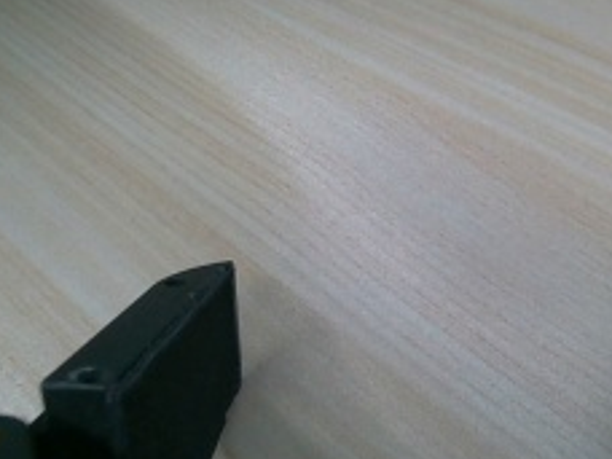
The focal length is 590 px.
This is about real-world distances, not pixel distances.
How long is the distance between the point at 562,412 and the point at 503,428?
0.036 ft

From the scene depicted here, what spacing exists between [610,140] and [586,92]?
0.049ft

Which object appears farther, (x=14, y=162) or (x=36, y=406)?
(x=14, y=162)

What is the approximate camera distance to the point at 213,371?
8.3 centimetres

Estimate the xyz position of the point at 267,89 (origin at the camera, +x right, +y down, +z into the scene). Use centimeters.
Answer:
(-0.8, -3.3, 14.3)

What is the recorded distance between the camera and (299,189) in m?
0.127

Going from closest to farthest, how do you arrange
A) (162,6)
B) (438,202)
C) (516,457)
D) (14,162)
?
(516,457) → (438,202) → (14,162) → (162,6)

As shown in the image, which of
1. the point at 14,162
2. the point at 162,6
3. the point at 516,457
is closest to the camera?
the point at 516,457

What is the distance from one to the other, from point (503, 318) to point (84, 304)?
0.080 metres

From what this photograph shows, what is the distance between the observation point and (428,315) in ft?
0.352

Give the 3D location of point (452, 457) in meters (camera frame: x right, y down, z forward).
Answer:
(0.025, 0.038, 0.094)

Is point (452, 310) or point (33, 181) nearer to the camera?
point (452, 310)

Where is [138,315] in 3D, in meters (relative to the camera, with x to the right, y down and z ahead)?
(-0.020, 0.011, 0.076)

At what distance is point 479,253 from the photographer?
0.112 m

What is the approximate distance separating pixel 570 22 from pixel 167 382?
131 mm

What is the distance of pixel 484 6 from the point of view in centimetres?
14.9

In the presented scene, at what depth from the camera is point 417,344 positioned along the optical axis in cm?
10.5

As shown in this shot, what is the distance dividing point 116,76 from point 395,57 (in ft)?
0.222

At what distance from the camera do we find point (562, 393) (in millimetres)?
96

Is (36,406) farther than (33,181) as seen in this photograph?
No

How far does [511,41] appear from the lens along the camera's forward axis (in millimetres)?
141

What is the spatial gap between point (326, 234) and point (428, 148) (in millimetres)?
31

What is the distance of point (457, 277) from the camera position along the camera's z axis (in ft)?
0.362
